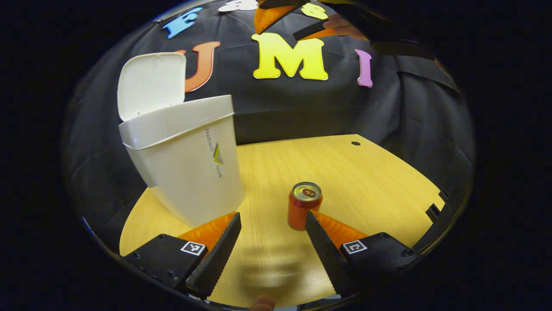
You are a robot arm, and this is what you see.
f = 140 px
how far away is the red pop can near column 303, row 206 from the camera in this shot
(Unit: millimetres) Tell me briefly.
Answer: The camera is separated from the red pop can near column 303, row 206 by 215 millimetres.
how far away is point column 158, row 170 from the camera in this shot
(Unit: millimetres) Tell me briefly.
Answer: The camera is separated from point column 158, row 170 by 132 millimetres.
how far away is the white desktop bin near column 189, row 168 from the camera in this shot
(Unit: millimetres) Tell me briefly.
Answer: The camera is separated from the white desktop bin near column 189, row 168 by 172 millimetres.
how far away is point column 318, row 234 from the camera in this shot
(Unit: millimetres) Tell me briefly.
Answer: The camera is separated from point column 318, row 234 by 99 millimetres.
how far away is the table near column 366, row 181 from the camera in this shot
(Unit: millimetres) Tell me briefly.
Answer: The camera is separated from the table near column 366, row 181 by 372 millimetres.
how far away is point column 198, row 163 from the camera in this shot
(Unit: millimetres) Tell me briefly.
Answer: The camera is separated from point column 198, row 163 by 187 millimetres.
